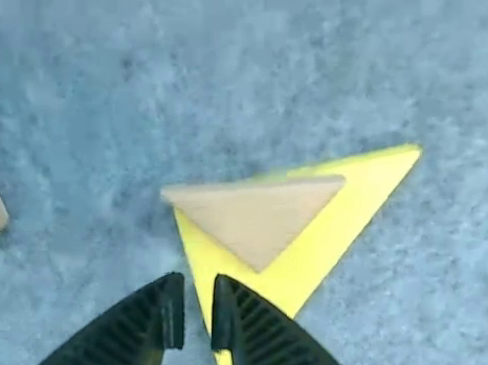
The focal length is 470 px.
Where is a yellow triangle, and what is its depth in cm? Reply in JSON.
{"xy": [329, 230], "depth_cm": 13.6}
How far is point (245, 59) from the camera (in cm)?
12.5
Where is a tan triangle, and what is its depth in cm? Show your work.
Location: (257, 215)
Edges: (252, 179), (259, 272)
Size in pixels = √((259 − 252)² + (272 − 179)²) = 93 px
True size ≈ 2.8 cm
Depth = focal length × true size ÷ size in pixels = 470 × 2.8 ÷ 93 = 14.2 cm
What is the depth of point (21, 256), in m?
0.150
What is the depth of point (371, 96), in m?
0.127
